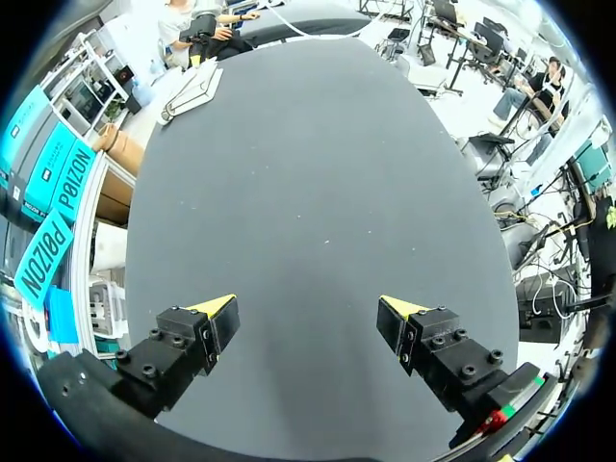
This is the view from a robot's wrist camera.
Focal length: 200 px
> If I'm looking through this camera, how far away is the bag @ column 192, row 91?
roughly 0.356 metres
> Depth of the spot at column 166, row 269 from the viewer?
roughly 0.268 metres
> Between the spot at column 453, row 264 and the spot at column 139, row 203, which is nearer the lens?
the spot at column 453, row 264
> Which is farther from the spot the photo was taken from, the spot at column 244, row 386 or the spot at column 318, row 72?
the spot at column 318, row 72
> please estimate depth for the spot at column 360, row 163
roughly 0.292 metres
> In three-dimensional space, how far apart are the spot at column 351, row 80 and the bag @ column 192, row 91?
roughly 0.386 metres
